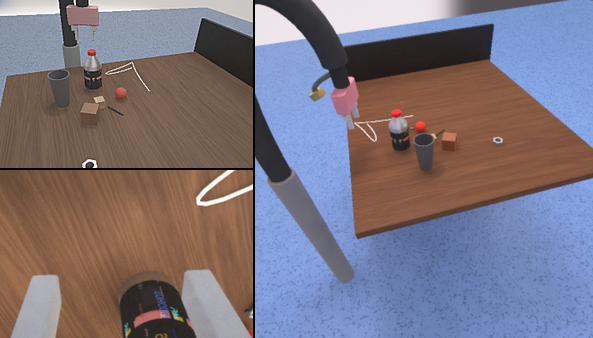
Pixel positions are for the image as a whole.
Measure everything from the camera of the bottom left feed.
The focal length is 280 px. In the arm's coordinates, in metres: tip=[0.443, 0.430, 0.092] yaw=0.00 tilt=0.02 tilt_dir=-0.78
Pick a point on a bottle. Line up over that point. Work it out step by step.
Bottle: at (157, 327)
Where the gripper would land: (107, 180)
Gap right in the image ≈ 0.035 m
Gap up in the image ≈ -0.101 m
Image right, in the arm's axes = (cos(yaw), sin(yaw)) = (cos(0.00), sin(0.00)) = (1.000, 0.000)
Image up, in the arm's axes = (-sin(yaw), cos(yaw)) = (0.000, 1.000)
Move = gap right × image right + gap up × image up = 0.035 × (1.000, 0.000) + (-0.101) × (0.000, 1.000) = (0.035, -0.101) m
Goal = tip + move = (0.443, 0.430) + (0.035, -0.101) = (0.478, 0.329) m
Length of the move = √(0.035² + (-0.101)²) = 0.107 m
Lined up before moving (within 0.02 m)? 0.107 ≥ 0.02, so no
